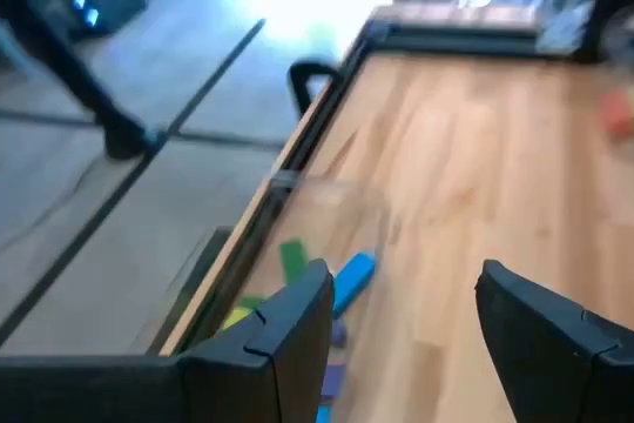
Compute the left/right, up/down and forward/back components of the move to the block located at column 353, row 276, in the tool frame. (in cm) Shift 2.6cm to the left, 13.3cm down and 24.2cm forward.
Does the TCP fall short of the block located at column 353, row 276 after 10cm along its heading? yes
